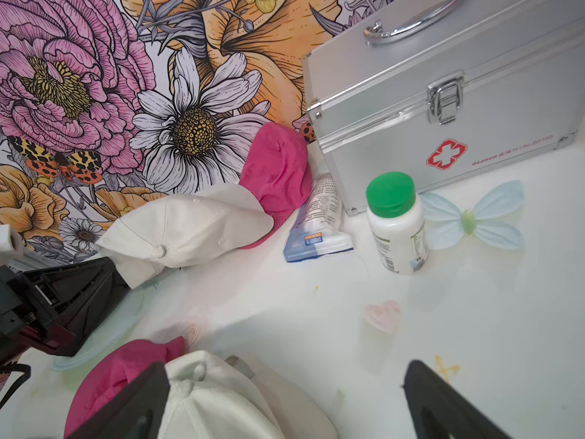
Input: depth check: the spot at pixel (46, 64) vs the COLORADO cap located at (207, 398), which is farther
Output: The spot at pixel (46, 64), by depth.
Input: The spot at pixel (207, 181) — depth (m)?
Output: Looks like 0.568 metres.
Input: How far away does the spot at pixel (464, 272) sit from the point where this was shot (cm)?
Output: Approximately 24.9 centimetres.
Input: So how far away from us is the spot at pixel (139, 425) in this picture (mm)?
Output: Close to 72 millimetres.
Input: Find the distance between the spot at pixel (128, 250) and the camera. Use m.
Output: Depth: 0.340 metres.
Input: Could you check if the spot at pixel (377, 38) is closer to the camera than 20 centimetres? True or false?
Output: False.
